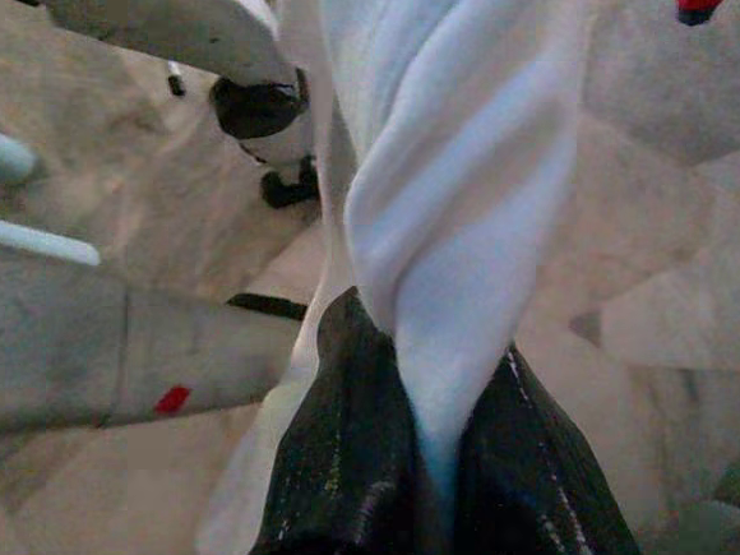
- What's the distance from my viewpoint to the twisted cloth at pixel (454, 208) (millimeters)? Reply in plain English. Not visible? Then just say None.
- Approximately 60mm.
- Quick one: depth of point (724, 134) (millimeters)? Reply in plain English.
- Around 730mm.
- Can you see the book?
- no
